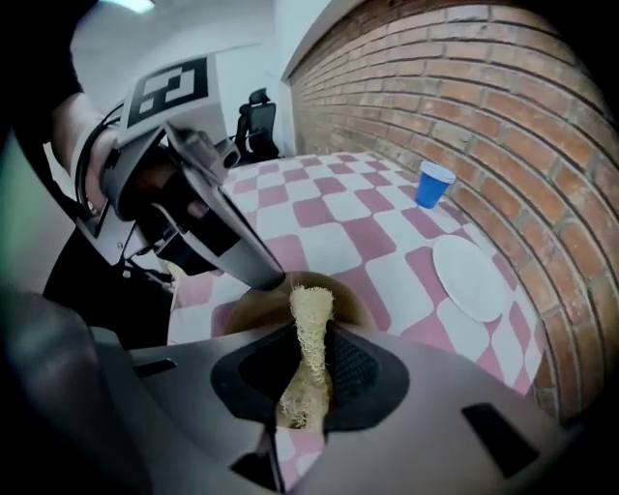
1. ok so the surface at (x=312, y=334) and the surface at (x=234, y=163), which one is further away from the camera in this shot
surface at (x=234, y=163)
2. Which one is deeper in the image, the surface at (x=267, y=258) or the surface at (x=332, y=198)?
surface at (x=332, y=198)
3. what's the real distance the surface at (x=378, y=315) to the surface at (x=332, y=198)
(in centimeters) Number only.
23.6
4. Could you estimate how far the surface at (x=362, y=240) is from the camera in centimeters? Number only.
22.0
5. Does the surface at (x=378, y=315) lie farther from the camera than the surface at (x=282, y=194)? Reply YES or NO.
NO
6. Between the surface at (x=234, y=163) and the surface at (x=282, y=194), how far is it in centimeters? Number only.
19.8
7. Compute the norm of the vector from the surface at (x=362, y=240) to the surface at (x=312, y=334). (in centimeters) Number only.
17.1
